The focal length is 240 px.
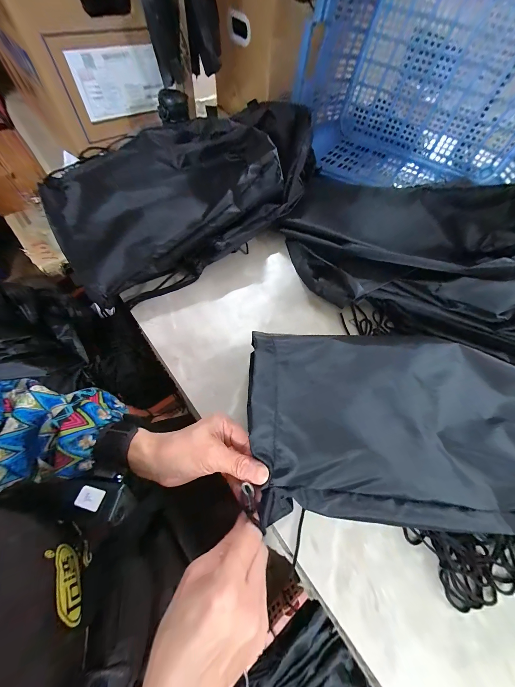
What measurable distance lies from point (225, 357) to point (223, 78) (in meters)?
0.879

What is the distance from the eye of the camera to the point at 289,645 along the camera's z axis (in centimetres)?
52.9

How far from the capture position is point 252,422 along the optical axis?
234 mm

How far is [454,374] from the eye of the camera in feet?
1.042

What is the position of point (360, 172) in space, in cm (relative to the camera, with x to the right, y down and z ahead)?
(29.2, -48.3, 68.6)

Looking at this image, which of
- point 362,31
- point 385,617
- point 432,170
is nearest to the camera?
point 385,617

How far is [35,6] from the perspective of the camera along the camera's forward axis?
0.377 meters

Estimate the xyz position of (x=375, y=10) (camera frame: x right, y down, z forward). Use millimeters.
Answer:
(290, -814, 592)

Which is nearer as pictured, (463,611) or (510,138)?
(463,611)

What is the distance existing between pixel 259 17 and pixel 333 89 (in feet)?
0.788

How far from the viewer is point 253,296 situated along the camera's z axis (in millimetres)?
458

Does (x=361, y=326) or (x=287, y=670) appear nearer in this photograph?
(x=361, y=326)

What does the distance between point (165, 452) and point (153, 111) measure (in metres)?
0.738

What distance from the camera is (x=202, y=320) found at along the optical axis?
1.394 feet

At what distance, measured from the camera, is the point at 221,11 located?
1.882ft

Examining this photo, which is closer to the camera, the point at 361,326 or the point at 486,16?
the point at 361,326

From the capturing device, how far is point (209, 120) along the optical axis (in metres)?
0.515

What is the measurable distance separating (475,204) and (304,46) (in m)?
0.497

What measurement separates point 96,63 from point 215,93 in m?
0.478

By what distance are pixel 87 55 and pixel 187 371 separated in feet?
2.010

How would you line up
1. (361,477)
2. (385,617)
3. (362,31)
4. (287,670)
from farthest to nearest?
1. (362,31)
2. (287,670)
3. (385,617)
4. (361,477)

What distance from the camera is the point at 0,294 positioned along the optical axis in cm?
69.9

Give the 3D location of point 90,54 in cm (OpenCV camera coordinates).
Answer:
(-30.9, -53.4, 44.8)
